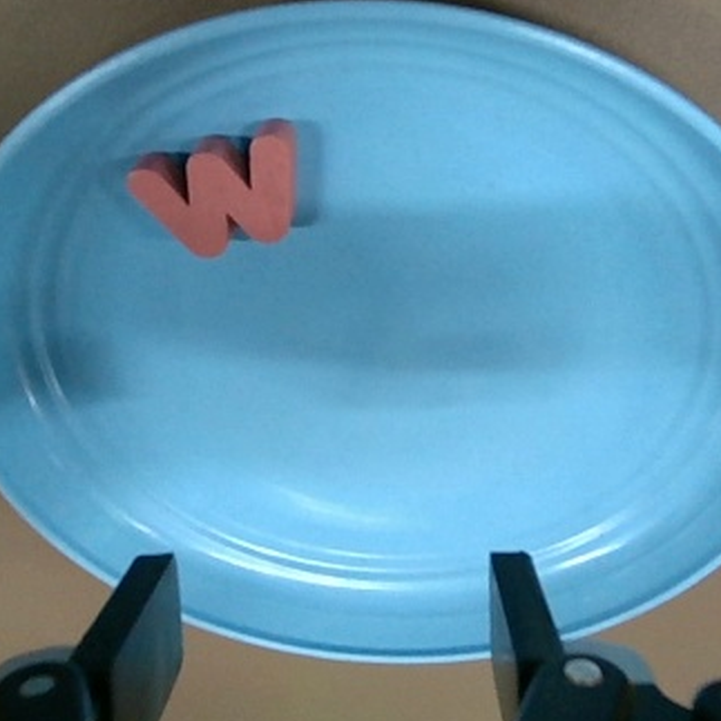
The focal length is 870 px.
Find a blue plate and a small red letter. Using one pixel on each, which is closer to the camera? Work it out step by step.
Blue plate: at (532, 327), depth ≈ 20.5 cm
Small red letter: at (224, 190), depth ≈ 17.9 cm
Compare the depths: 17.9 < 20.5
Closer: small red letter
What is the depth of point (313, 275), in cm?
20.0
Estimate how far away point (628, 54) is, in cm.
16.7
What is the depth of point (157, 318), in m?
0.209
